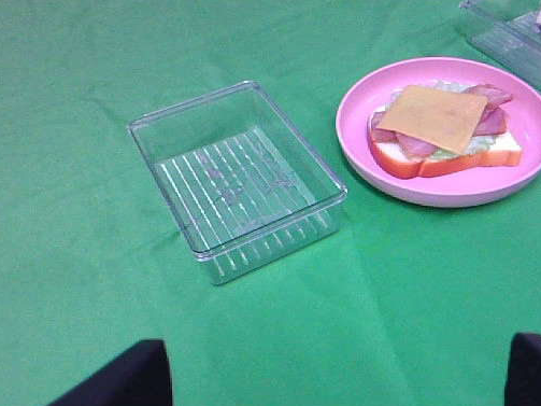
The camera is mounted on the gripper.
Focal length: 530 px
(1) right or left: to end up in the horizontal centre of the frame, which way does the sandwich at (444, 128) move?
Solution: left
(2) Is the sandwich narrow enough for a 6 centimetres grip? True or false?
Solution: False
